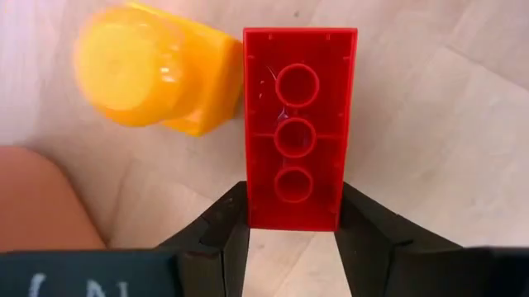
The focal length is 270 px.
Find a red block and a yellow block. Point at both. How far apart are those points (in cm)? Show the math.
Red block: at (298, 58), depth ≈ 7.8 cm
Yellow block: at (159, 64), depth ≈ 6.8 cm
Difference across the image ≈ 3.7 cm
Depth difference = 7.8 - 6.8 = 1.0 cm
Straight-line distance = sqrt(difference across the image^2 + depth difference^2) = sqrt(3.7^2 + 1.0^2) = 3.8 cm
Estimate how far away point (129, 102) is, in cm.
7.0
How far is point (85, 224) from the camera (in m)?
0.128
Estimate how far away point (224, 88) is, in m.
0.089
